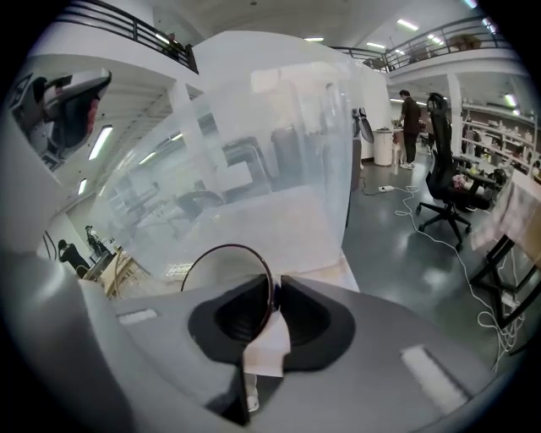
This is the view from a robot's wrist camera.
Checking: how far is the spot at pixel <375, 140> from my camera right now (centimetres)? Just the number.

211.2

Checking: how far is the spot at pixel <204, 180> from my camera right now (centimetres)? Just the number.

52.8

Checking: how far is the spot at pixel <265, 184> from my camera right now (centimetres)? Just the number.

54.9

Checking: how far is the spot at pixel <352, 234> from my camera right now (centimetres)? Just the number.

107.0

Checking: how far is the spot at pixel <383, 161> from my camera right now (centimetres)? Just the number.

220.9

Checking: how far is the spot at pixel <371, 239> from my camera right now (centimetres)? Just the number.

94.5

